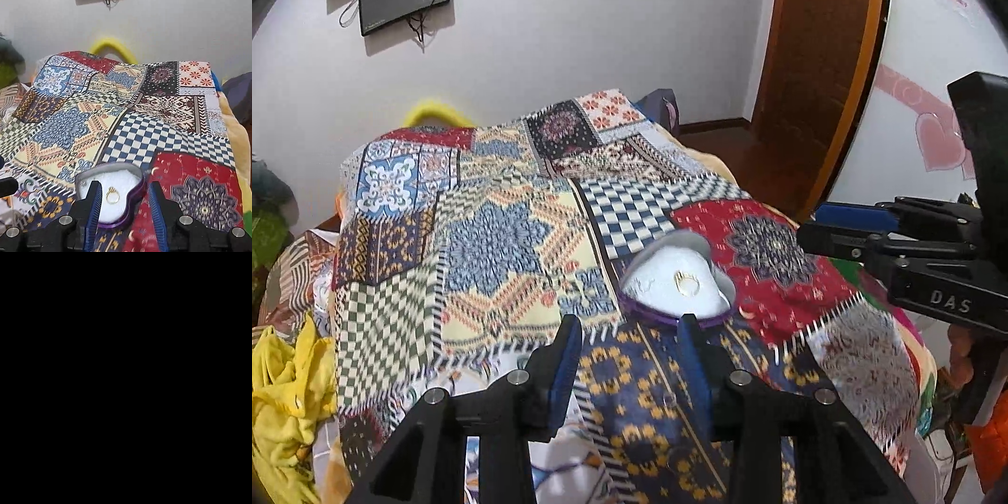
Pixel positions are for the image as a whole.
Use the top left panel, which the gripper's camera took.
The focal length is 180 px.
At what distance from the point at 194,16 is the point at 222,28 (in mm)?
234

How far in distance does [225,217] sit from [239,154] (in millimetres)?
248

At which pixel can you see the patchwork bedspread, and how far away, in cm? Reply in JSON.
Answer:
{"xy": [128, 131], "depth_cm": 34.4}

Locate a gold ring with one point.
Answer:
(112, 196)

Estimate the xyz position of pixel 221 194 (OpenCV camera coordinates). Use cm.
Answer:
(14.3, 9.9, 22.1)

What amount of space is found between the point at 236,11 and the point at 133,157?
137.5 centimetres

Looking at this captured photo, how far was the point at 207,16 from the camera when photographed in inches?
39.94

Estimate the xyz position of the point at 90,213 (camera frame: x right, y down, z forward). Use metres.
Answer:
(-0.018, 0.043, 0.078)

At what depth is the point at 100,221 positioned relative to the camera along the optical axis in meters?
0.185

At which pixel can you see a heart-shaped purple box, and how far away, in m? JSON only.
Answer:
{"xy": [133, 196], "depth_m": 0.216}

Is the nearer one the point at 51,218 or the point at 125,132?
the point at 51,218

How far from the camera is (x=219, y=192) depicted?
22.4 cm

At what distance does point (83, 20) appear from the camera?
1209mm

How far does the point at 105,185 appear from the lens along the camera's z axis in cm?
24.5

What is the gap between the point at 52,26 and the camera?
4.113 feet

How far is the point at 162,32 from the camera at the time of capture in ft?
3.882

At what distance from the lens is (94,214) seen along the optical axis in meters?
0.081

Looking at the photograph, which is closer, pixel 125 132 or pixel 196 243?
pixel 196 243

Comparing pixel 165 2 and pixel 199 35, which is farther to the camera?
pixel 199 35

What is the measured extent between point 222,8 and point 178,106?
1064mm
